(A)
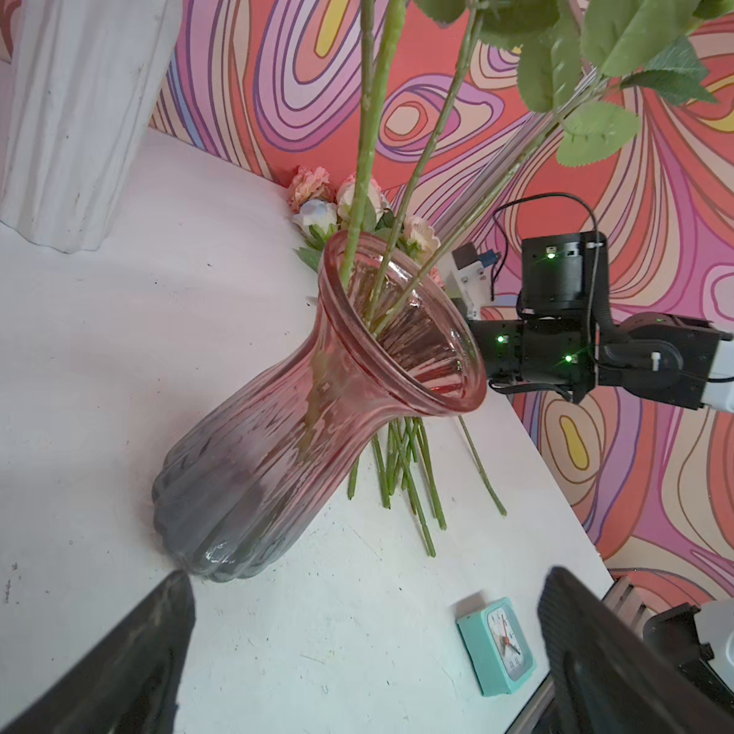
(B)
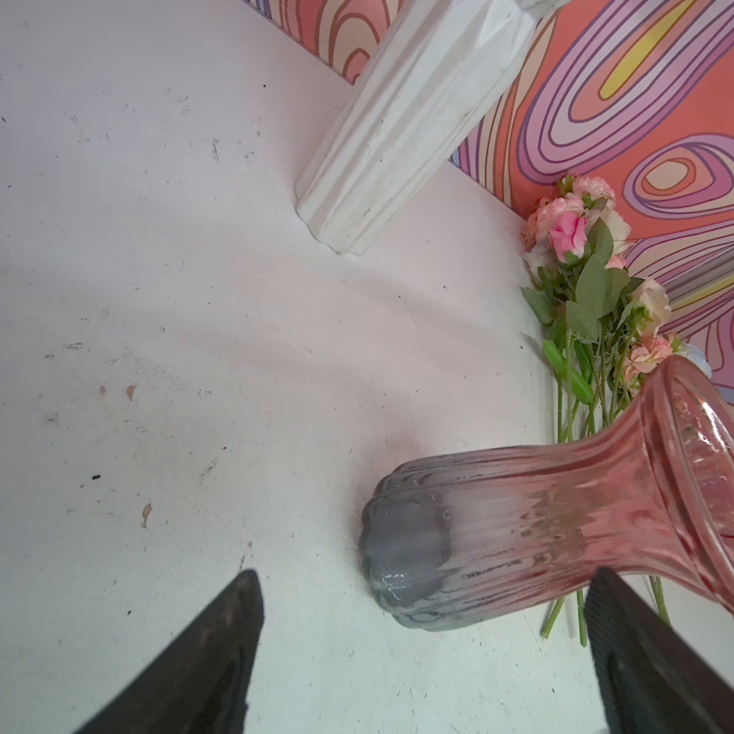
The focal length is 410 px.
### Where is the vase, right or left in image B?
right

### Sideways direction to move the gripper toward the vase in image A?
left

